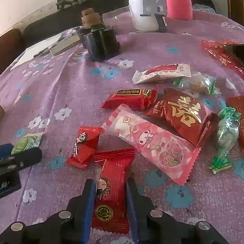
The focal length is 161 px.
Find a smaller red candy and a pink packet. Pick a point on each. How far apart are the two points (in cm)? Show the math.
Smaller red candy: at (85, 145), depth ≈ 14.9 cm
Pink packet: at (154, 142), depth ≈ 12.7 cm
Offset across the image ≈ 5.9 cm
Depth offset = 14.9 - 12.7 = 2.2 cm
Distance = √(offset across the image² + depth offset²) = √(5.9² + 2.2²) = 6.3 cm
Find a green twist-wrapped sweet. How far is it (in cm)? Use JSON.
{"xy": [226, 134], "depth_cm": 11.2}
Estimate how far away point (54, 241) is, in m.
0.056
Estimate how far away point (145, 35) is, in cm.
26.8
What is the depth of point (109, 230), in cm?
9.6
